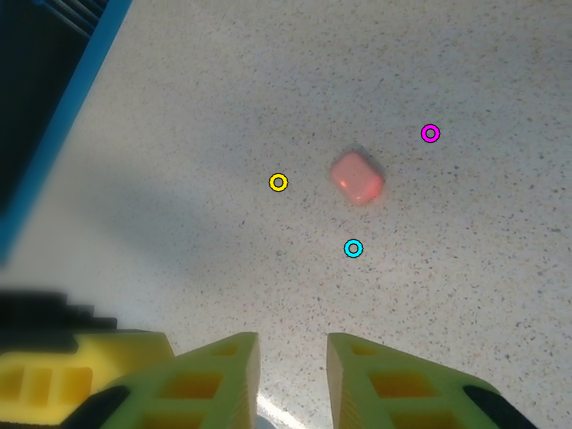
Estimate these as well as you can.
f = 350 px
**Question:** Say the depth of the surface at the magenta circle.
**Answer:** 392 mm

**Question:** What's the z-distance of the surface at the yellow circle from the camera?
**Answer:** 447 mm

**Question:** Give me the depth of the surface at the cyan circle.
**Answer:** 397 mm

